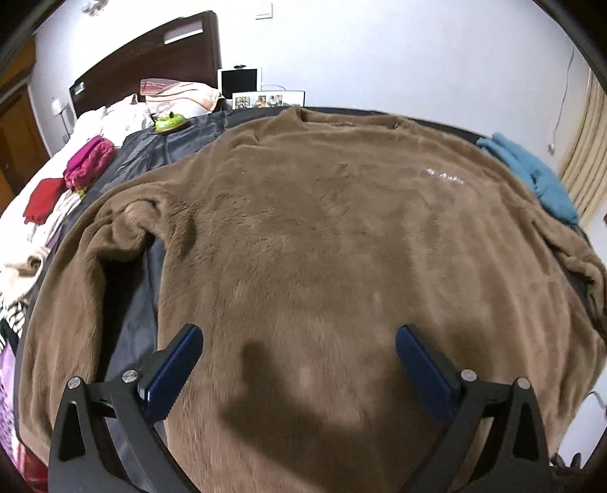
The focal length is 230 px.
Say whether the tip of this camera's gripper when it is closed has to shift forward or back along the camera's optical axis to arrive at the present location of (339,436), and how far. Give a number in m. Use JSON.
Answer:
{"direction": "back", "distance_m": 0.024}

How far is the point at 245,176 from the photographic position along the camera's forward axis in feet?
0.82

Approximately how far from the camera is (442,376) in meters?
0.07

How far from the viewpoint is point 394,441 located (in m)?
0.10

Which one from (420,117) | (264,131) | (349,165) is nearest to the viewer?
(349,165)

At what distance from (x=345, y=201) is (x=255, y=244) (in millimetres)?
100

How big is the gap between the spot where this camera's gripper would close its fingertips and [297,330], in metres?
0.02

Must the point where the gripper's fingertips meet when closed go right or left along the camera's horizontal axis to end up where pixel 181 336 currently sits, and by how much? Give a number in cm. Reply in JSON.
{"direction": "left", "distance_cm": 5.4}

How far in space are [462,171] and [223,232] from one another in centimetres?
36.1

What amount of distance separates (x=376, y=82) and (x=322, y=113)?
0.71 meters

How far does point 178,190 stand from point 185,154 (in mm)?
144

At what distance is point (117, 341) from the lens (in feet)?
0.47

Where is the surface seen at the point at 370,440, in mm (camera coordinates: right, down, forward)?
(43, 109, 104)

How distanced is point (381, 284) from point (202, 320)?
134mm

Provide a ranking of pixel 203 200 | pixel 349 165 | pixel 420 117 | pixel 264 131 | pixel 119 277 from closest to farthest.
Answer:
pixel 119 277 → pixel 203 200 → pixel 349 165 → pixel 264 131 → pixel 420 117

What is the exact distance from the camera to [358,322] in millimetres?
152

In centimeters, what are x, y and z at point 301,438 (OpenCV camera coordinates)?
(0.1, 10.6, 10.7)

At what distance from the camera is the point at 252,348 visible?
0.14 meters

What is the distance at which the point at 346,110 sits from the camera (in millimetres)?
447

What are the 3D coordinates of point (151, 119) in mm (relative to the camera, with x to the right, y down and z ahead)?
(-822, -770, 928)

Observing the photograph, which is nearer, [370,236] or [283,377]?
[283,377]

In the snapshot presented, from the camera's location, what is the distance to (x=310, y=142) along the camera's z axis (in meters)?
0.30

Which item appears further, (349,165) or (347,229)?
(349,165)

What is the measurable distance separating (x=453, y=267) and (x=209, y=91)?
1142 mm

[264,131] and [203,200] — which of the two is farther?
[264,131]

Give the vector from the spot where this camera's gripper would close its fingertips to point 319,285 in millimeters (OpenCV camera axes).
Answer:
(15, -15, 39)

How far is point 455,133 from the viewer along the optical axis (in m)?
0.43
